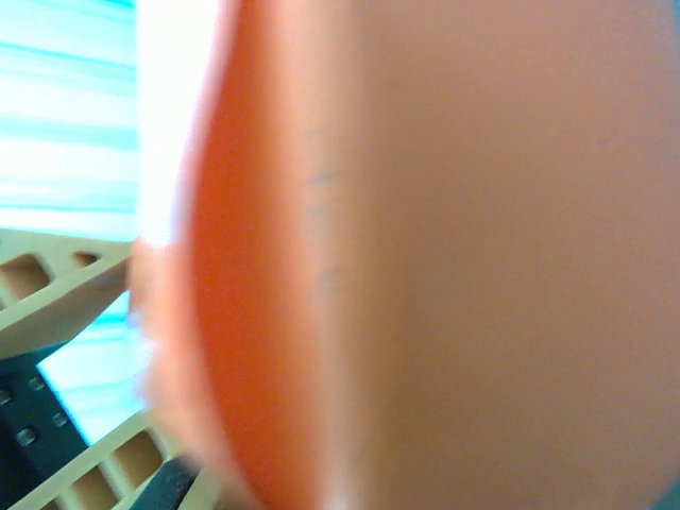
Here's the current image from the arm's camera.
Comparing how far the surface at 80,375 and the surface at 22,400 are from the camera, the farther is the surface at 80,375.
The z-distance from the camera to the surface at 68,150 is 64.4 cm.
The surface at 28,69 has a depth from the camera of 61.6 cm.
The camera sees the surface at 96,473 at a depth of 10.2 cm.
Looking through the camera, the surface at 104,247 is about 11.3 cm away.
